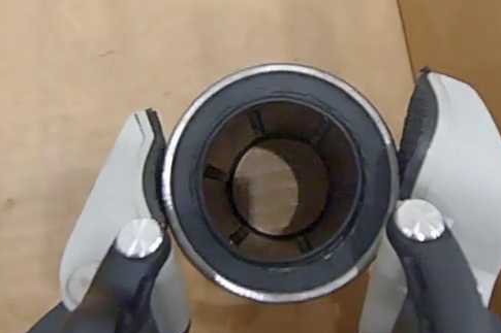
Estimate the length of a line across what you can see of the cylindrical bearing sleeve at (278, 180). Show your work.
True size ≈ 5.0 cm
Opposite edges: (235, 293), (321, 71)
Size in the image = √((321 − 235)² + (293 − 71)²) = 238 px
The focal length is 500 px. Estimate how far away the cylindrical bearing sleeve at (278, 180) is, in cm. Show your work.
Depth = focal length × true size ÷ size in the image = 500 × 5.0 ÷ 238 = 10.5 cm
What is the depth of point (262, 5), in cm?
18.0
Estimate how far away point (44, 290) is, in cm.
16.4
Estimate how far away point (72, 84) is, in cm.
17.1
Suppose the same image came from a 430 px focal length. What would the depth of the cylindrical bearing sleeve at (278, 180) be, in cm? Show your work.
Depth = focal length × true size ÷ size in the image = 430 × 5.0 ÷ 238 = 9.0 cm
